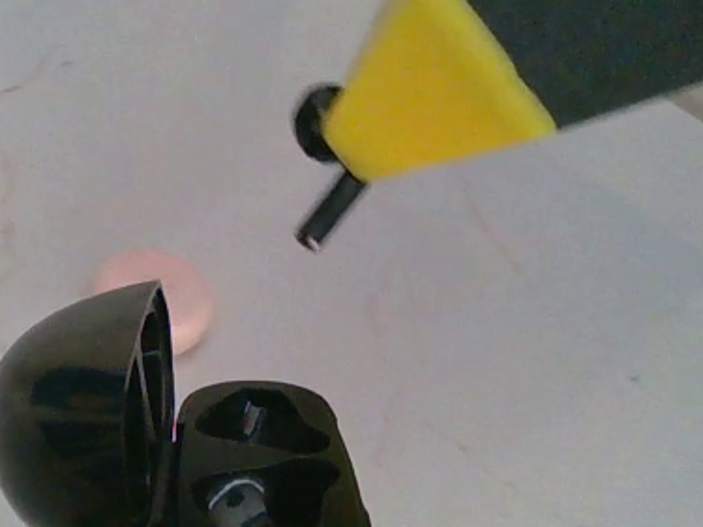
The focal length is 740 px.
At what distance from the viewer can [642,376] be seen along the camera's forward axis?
390 millimetres

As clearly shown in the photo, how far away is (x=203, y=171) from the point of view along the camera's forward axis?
1.217 feet

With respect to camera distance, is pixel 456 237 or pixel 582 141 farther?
pixel 582 141

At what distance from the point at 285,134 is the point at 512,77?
30.3 cm

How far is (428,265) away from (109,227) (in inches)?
6.34

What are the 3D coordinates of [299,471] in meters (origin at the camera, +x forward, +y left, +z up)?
(0.078, 0.006, -0.023)

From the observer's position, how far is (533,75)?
0.127 meters

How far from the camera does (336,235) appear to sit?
376mm

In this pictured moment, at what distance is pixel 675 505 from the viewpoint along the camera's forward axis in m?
0.337

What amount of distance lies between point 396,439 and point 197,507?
23.9 cm

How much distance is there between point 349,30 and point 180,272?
11.64 inches

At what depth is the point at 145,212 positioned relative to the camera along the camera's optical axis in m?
0.336

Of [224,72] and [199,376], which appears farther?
[224,72]

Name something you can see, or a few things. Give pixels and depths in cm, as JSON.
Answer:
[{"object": "black charging case", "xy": [269, 524], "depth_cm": 7.4}, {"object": "closed pale pink round case", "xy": [190, 312], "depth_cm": 28.2}]

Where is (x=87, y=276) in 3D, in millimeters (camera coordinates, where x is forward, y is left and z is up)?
(298, 111, -5)

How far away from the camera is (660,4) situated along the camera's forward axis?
0.124 metres

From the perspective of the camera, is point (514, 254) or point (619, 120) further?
point (619, 120)

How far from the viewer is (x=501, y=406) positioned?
338 millimetres
